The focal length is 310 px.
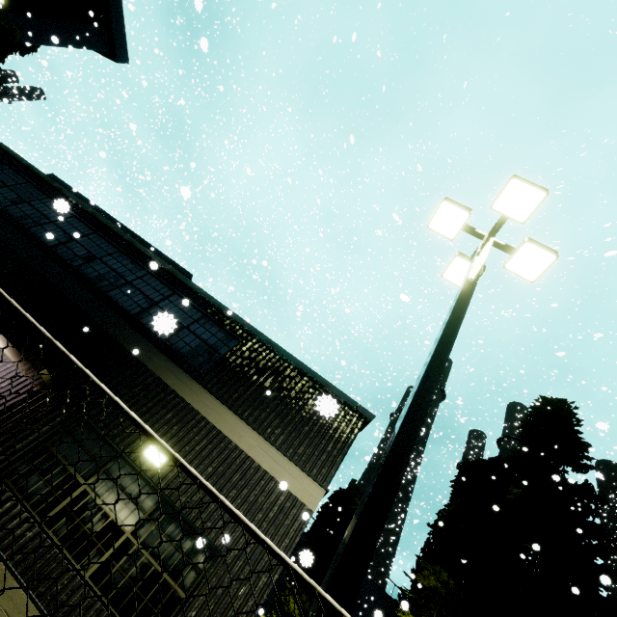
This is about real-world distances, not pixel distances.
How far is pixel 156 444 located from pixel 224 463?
5441 mm

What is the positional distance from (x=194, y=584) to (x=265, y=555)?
1215 mm

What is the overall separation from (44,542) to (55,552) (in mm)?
256

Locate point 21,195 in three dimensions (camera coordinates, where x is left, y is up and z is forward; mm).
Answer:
(10074, 3979, 10836)

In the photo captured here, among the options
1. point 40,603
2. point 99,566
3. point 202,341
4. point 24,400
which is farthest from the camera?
point 202,341

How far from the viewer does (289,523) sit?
5980mm

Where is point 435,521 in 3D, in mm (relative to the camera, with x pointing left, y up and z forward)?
(-7140, -11972, 17375)

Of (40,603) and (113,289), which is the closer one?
(40,603)

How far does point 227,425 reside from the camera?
696 cm

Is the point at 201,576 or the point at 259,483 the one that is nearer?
the point at 201,576

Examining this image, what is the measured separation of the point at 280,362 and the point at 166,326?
6297 mm

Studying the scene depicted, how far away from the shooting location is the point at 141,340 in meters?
7.90

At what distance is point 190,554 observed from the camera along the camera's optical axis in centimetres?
540

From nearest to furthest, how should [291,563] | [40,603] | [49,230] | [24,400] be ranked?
[291,563]
[40,603]
[24,400]
[49,230]

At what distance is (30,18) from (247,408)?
1973 cm

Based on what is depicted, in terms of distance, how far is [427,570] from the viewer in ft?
25.1

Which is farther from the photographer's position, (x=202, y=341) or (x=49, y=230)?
(x=49, y=230)

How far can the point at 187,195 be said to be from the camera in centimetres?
274

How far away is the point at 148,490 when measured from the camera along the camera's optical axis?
5.89 m

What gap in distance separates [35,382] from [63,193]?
717 centimetres

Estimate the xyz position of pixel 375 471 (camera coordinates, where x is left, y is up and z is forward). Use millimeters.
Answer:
(-545, -1329, 2510)

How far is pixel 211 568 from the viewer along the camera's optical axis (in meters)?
5.29

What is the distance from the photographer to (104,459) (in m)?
6.06
